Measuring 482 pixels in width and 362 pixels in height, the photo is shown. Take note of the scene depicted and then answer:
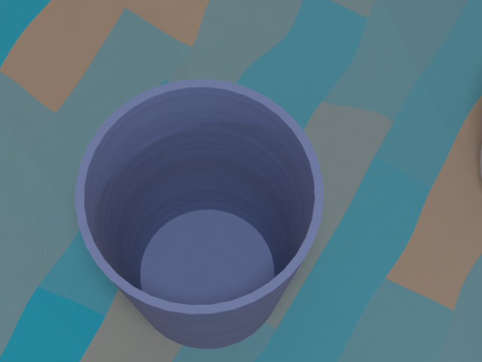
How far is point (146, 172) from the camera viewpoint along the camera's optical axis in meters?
0.583

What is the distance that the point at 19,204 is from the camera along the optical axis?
24.93 inches

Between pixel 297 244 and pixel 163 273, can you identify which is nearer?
pixel 297 244

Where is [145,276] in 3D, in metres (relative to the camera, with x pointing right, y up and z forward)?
(-0.037, -0.037, 0.619)

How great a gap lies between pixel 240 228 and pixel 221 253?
0.041 feet

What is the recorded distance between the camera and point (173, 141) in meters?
0.575

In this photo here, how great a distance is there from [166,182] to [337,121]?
0.274 ft

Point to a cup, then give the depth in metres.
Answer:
(200,207), 0.626 metres

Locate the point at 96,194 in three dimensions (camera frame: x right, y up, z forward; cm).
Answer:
(-4.9, -0.5, 54.8)

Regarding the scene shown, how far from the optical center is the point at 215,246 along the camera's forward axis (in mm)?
622

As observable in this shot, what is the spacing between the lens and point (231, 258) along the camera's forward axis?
0.621 metres

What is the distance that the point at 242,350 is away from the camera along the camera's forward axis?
0.613 m

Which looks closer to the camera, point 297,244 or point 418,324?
point 297,244

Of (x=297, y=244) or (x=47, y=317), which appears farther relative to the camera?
(x=47, y=317)

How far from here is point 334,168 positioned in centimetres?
63.7

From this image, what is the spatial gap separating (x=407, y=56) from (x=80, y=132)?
13.6 cm

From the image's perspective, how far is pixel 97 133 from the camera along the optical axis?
540 millimetres

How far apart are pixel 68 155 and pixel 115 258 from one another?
82 mm
